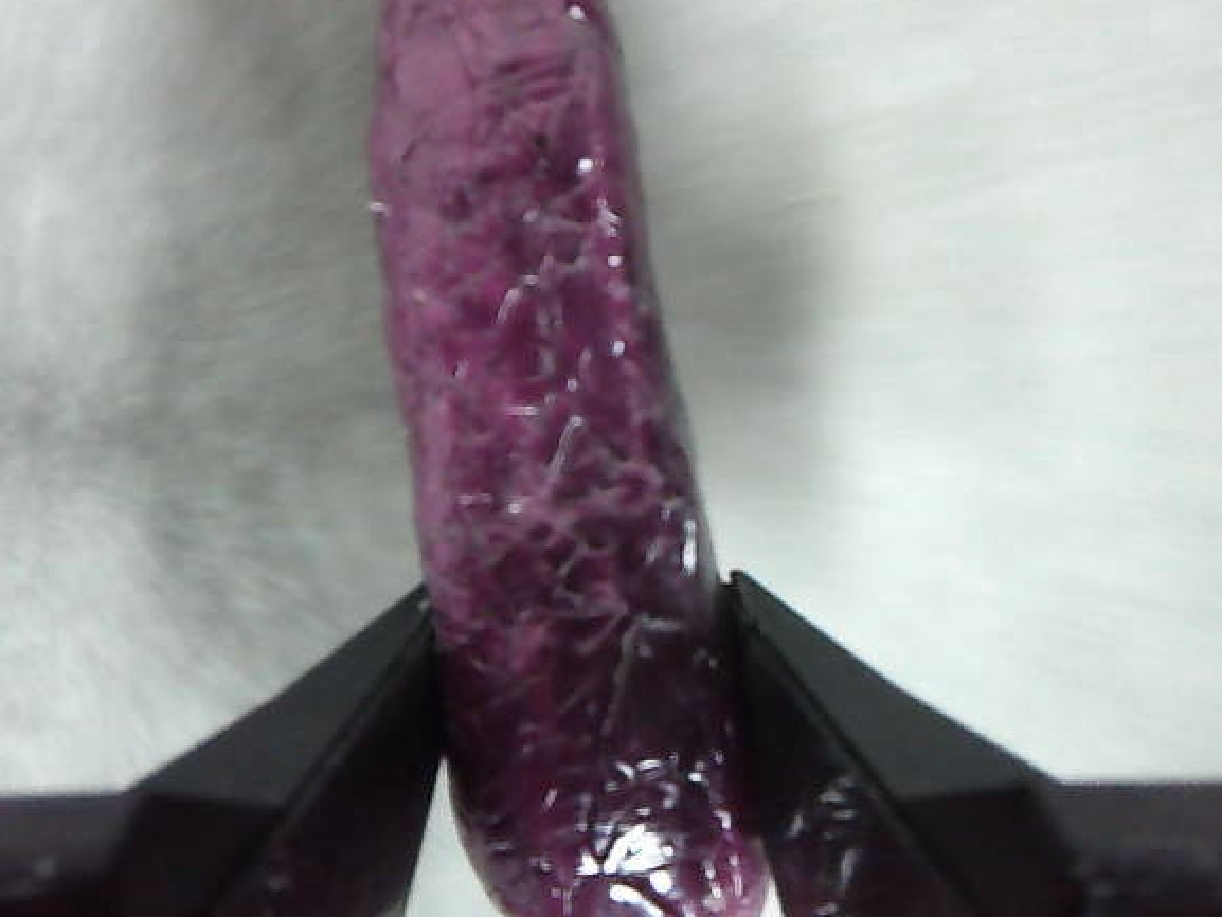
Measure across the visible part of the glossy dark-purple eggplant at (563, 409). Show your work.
True span: about 3.1 cm
Opposite edges: (411, 437), (671, 390)
Span in pixels = sqrt((671 - 411)^2 + (437 - 390)^2) = 264 px
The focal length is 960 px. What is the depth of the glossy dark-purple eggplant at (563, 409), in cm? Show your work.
Distance from the camera = focal length * true span / span in pixels = 960 * 3.1 / 264 = 11.3 cm
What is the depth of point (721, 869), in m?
0.104
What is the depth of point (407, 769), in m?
0.106
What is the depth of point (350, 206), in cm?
17.1
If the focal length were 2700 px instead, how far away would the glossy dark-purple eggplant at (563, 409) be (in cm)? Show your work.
Distance from the camera = focal length * true span / span in pixels = 2700 * 3.1 / 264 = 31.7 cm
